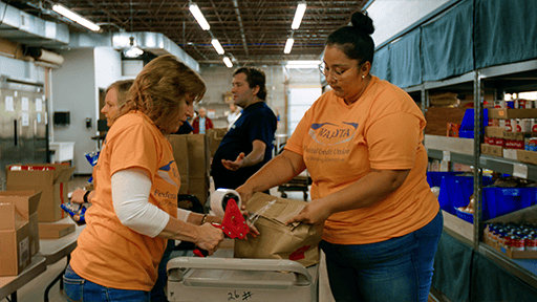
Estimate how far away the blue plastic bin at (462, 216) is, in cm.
305.3
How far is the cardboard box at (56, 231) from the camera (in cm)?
245.1
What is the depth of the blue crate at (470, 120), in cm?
310.0
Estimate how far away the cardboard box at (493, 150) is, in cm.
265.2
